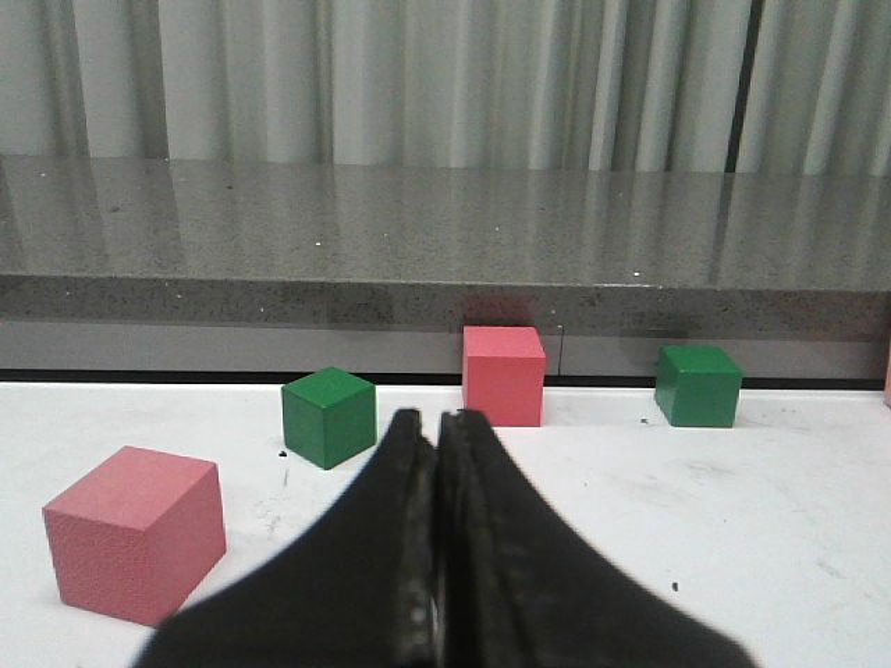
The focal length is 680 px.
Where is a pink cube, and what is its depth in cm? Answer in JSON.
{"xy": [134, 532], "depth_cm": 31.9}
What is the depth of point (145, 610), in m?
0.334
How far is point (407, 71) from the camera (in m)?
1.150
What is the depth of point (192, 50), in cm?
109.7
